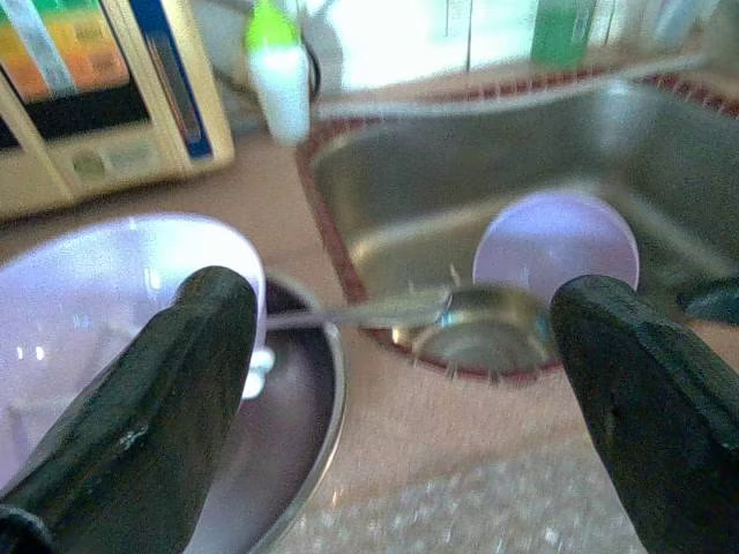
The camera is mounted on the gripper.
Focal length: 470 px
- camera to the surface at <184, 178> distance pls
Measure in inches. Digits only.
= 15.7
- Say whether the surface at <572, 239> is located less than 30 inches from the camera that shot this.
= Yes.
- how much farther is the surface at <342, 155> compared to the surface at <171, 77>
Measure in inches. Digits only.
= 5.3
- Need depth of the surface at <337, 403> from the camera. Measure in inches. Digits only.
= 7.9
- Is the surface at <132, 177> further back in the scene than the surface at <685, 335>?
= Yes.
